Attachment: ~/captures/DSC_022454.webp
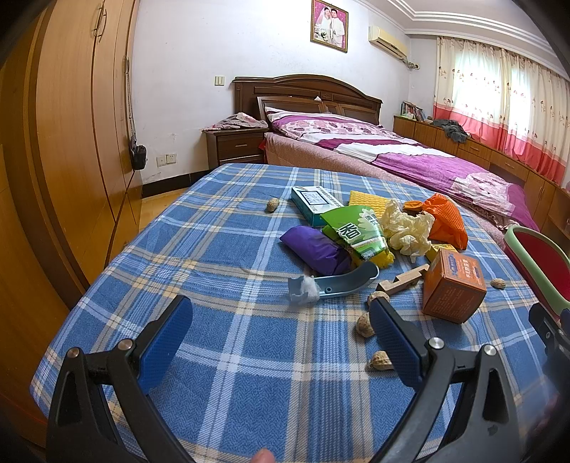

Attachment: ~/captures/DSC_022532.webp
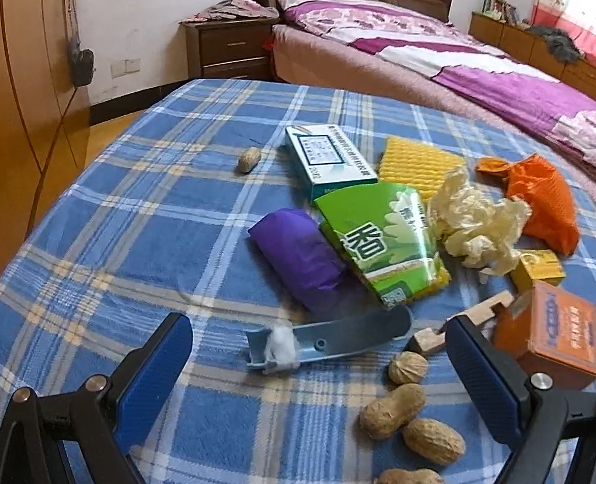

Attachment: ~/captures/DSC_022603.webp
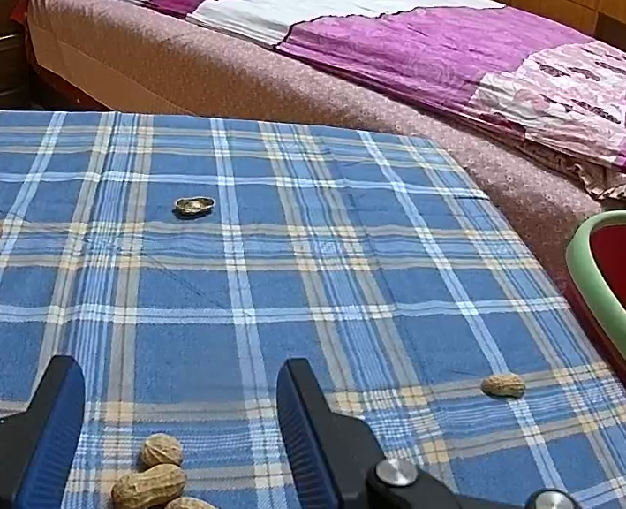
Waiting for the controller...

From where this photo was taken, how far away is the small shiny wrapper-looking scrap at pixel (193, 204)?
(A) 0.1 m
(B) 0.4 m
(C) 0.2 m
B
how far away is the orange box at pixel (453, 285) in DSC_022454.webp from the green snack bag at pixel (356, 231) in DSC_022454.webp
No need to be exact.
0.1 m
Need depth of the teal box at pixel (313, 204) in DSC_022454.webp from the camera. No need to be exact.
0.3 m
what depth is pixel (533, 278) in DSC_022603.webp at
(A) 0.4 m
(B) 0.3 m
A
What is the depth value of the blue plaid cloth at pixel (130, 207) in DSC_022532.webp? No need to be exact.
0.2 m
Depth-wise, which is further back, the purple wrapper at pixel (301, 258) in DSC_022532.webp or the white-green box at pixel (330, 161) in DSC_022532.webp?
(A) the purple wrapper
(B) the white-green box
B
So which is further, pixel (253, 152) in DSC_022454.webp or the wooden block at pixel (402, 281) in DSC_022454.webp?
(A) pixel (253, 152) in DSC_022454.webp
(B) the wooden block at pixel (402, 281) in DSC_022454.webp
A
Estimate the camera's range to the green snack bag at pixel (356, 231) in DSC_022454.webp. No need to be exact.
0.2 m
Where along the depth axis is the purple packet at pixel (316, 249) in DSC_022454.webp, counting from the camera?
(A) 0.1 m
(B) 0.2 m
B
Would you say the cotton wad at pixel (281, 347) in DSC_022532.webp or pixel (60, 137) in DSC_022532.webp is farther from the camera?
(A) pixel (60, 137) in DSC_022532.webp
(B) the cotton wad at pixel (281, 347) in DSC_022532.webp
A
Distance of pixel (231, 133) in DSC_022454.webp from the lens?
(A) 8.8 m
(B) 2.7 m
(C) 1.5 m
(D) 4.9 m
C
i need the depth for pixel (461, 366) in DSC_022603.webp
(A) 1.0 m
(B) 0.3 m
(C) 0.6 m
B
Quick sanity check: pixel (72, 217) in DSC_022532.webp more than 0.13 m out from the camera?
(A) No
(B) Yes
B
